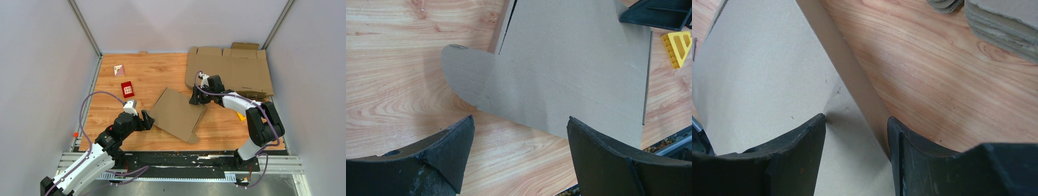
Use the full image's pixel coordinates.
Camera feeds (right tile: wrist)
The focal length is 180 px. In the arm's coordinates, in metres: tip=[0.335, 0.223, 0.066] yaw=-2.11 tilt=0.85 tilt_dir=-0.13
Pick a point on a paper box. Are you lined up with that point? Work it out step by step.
Paper box: pixel (761, 60)
Where the gripper would land if lowered vertically: (856, 118)
Offset right in the image: about -0.099 m
Offset up in the image: about 0.052 m
Image right, in the arm's axes = (cos(yaw), sin(yaw)) = (cos(-2.11), sin(-2.11)) = (-0.513, -0.858)
Image up, in the arm's axes = (-sin(yaw), cos(yaw)) = (0.858, -0.513)
Move = offset right * image right + offset up * image up = -0.099 * (-0.513, -0.858) + 0.052 * (0.858, -0.513) = (0.095, 0.058) m
New position = tip + move = (0.335, 0.223) + (0.095, 0.058) = (0.430, 0.281) m
Length of the move = sqrt(0.095^2 + 0.058^2) = 0.111 m
Lined up (within 0.02 m)? 0.111 >= 0.02, so no
